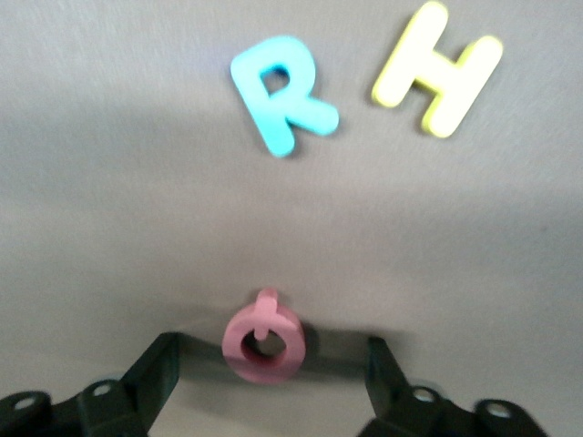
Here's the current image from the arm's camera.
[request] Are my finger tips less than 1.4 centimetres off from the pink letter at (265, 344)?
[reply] No
